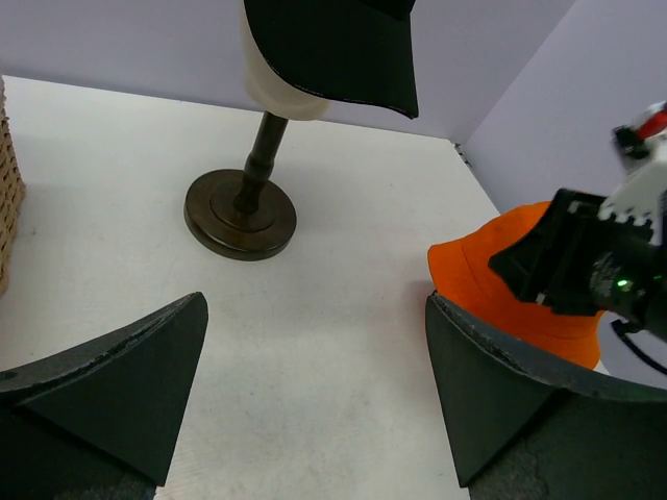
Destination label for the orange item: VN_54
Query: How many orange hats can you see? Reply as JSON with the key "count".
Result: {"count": 1}
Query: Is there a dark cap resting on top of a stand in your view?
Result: Yes, a dark cap is sitting on top of a stand.
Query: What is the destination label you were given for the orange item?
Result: VN_54
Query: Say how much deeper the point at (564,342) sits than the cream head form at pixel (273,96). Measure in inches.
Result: 5.5
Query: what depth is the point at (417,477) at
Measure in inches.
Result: 17.7
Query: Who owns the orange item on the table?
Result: Can't tell from the photo.
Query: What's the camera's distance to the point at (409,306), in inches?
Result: 23.7
